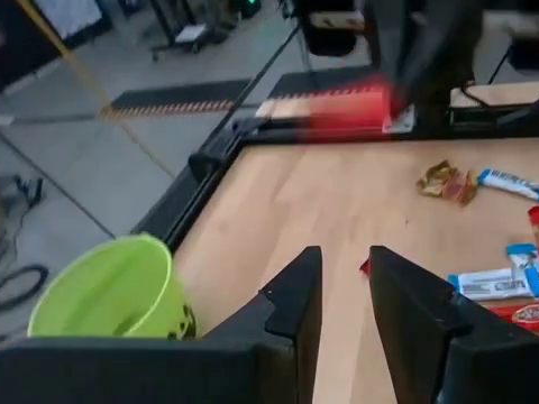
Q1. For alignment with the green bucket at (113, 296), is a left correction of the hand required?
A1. Yes.

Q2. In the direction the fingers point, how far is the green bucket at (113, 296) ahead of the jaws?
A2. Roughly 0.271 m.

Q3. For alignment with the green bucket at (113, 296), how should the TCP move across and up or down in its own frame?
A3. 0.248 m left, 0.195 m down.

